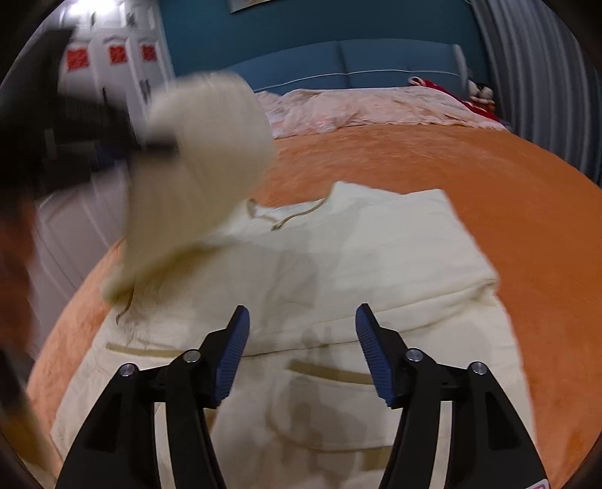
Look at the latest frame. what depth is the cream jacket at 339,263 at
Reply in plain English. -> Close to 0.264 m.
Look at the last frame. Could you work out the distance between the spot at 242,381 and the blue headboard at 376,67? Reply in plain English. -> approx 1.815 m
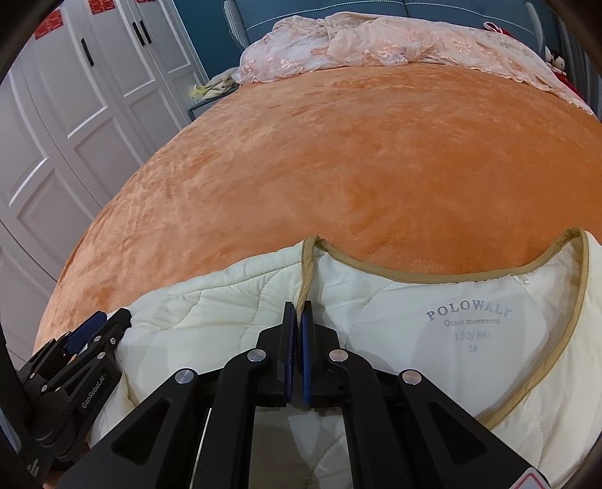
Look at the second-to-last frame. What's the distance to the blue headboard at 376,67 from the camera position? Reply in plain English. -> Around 1.191 m.
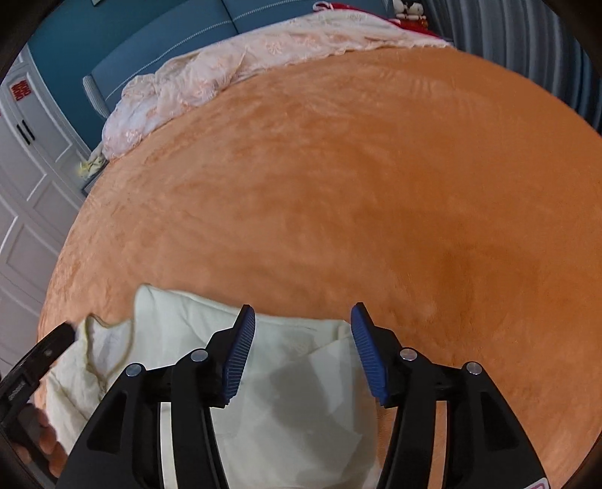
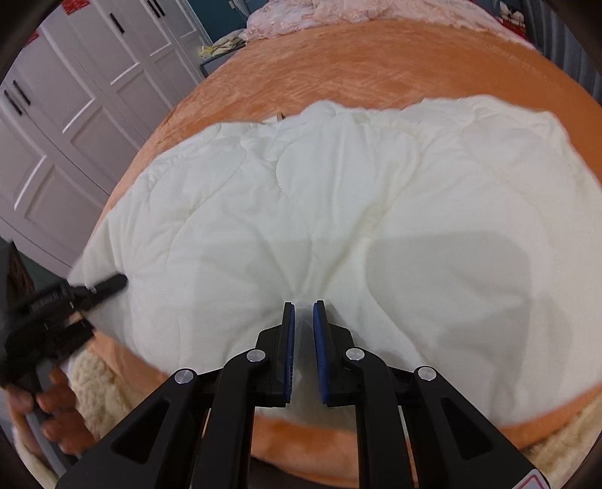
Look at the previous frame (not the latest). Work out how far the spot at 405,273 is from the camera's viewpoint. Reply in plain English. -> Its depth is about 0.156 m.
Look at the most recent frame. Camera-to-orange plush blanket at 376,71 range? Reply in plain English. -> It's roughly 0.323 m from the lens.
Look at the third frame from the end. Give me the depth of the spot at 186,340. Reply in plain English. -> 0.117 m, roughly.
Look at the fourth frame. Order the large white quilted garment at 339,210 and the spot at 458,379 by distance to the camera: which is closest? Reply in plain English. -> The spot at 458,379.
